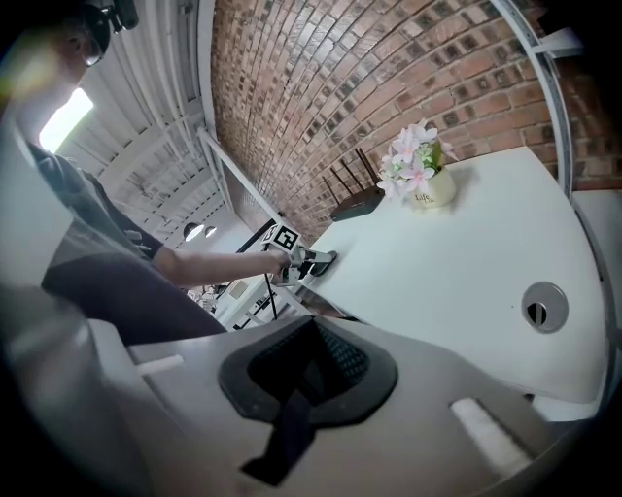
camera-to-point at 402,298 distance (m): 0.216
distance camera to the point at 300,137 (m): 0.793
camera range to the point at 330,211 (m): 1.187
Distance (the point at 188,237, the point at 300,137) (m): 3.049
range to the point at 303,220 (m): 1.730
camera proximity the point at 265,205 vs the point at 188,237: point at 265,205
